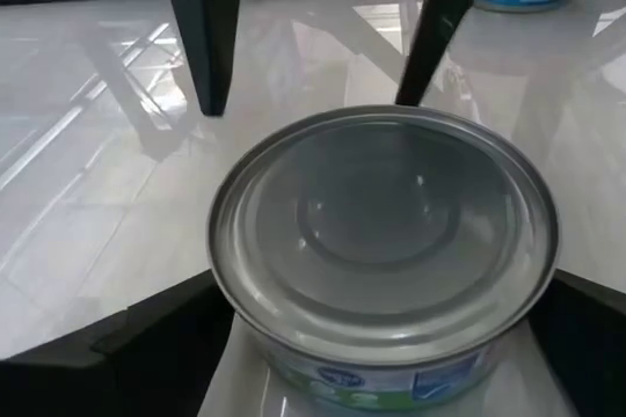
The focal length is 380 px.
required jaw opening for the can near <384, 218> (centimeters) ... 7.6
the can near <384, 218> z-depth (centimeters) ... 9.5
